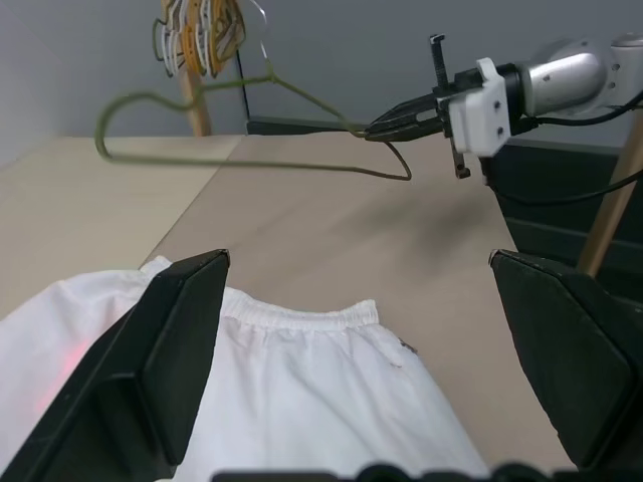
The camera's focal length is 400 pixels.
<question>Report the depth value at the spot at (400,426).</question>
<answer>24 cm</answer>
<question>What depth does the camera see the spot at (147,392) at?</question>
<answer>6 cm</answer>
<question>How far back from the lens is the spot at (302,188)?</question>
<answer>54 cm</answer>
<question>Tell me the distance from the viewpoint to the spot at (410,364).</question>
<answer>28 cm</answer>
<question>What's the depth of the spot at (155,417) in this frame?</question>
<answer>6 cm</answer>
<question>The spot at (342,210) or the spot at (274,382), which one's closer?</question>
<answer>The spot at (274,382)</answer>
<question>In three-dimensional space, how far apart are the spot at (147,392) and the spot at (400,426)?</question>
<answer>21 cm</answer>
